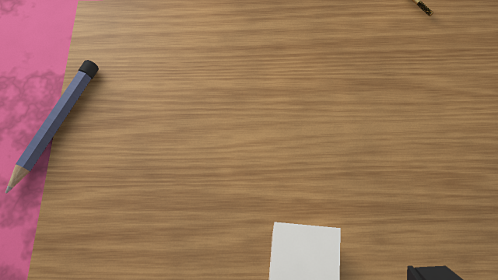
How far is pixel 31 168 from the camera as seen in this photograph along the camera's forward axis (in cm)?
27.7

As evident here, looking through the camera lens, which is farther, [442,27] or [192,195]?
[442,27]

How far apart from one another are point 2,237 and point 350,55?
0.249m

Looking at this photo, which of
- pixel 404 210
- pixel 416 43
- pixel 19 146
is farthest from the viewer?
pixel 416 43

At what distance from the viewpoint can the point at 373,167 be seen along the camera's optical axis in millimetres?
275

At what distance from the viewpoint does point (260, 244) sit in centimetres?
25.8

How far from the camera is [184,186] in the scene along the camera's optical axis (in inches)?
10.70

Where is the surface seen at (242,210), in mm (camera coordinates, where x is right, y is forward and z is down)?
(-4, 265, 42)

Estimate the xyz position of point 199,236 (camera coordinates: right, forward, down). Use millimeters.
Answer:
(-29, 260, 57)

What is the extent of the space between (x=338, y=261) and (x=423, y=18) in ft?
0.636

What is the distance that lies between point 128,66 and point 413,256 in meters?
0.218

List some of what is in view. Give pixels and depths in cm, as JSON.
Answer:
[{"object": "bolt", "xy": [423, 7], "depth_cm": 31.6}, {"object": "block", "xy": [304, 252], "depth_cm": 22.2}, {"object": "pencil", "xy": [52, 123], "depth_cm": 27.9}]

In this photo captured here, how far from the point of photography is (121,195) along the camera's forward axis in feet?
0.888

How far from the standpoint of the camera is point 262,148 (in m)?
0.281

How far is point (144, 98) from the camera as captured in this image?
0.296 meters

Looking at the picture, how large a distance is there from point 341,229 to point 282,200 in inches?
1.51

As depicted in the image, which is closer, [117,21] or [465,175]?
[465,175]

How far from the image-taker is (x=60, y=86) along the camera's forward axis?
30.2 centimetres
